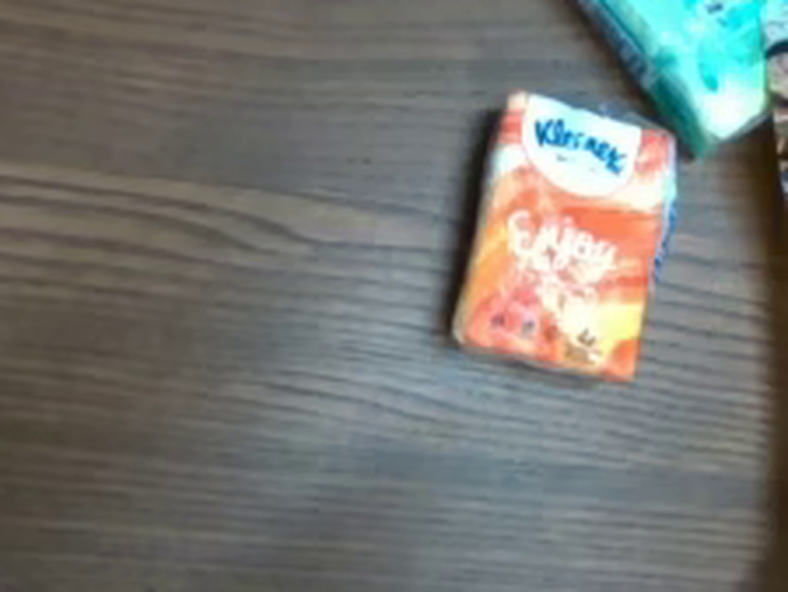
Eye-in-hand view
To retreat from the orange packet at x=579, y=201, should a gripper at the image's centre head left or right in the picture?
left
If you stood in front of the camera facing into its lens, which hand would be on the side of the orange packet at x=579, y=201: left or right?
left
